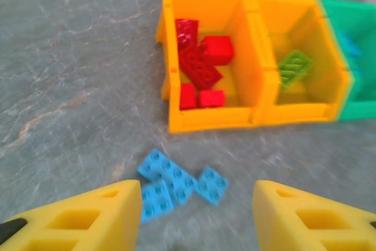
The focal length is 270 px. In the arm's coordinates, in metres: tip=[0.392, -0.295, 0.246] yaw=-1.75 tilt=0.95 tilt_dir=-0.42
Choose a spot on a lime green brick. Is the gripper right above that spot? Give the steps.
Lime green brick: at (295, 67)
Spot straight below the gripper: (136, 214)
Offset right in the picture ~ 0.206 m
Offset up in the picture ~ 0.196 m
Picture right, in the arm's axes = (cos(yaw), sin(yaw)) = (cos(-1.75), sin(-1.75)) = (-0.178, -0.984)
Picture up, in the arm's axes = (-sin(yaw), cos(yaw)) = (0.984, -0.178)
Move = offset right * picture right + offset up * picture up = 0.206 * (-0.178, -0.984) + 0.196 * (0.984, -0.178) = (0.156, -0.238) m
Target = tip + move = (0.392, -0.295) + (0.156, -0.238) = (0.548, -0.533) m
Length of the move = sqrt(0.156**2 + (-0.238)**2) = 0.285 m
Lined up (within 0.02 m)? 0.285 >= 0.02, so no
